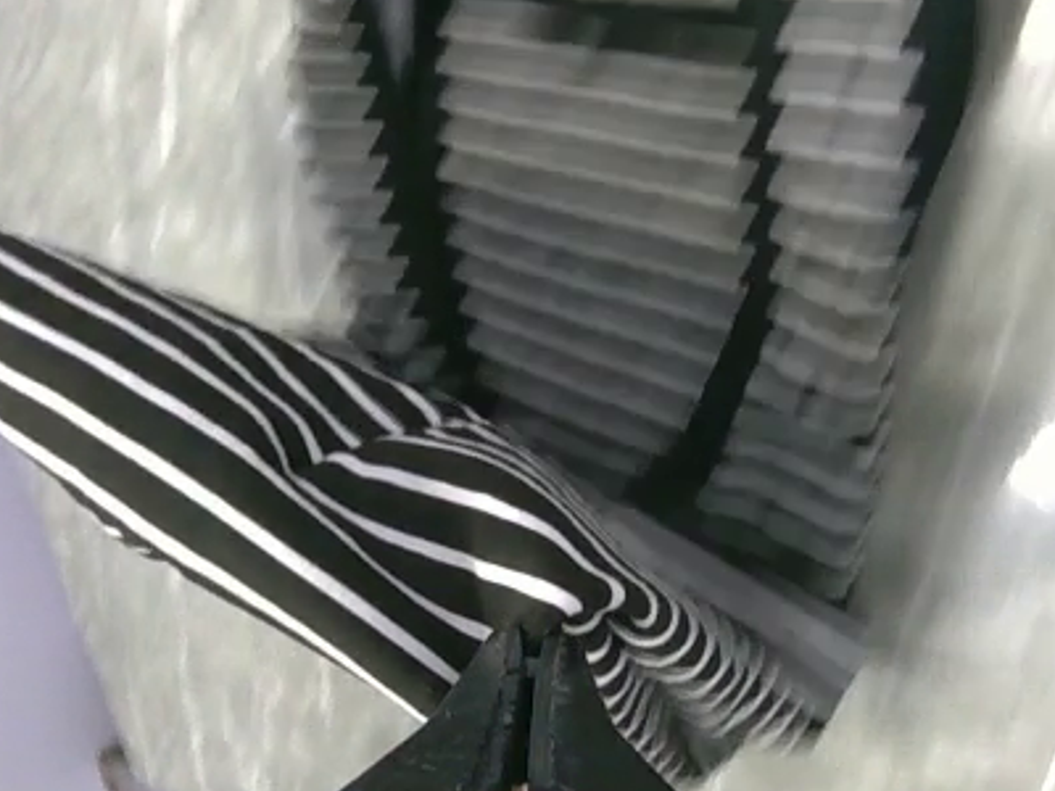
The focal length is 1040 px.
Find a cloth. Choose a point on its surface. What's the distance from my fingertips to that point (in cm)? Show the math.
Where the fingertips would meet: at (534, 653), depth ≈ 14.9 cm
Cloth: at (344, 502), depth ≈ 17.5 cm
Forward = object depth − fingertip depth = 17.5 − 14.9 = 2.6 cm
Right of the fingertips ≈ -3.3 cm
Down from the fingertips ≈ -2.2 cm
Total distance = √(forward² + right² + down²) = √(2.6² + (-3.3)² + (-2.2)²) = 4.7 cm
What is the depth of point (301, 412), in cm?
18.5
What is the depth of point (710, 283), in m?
0.246
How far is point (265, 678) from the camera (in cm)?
51.0
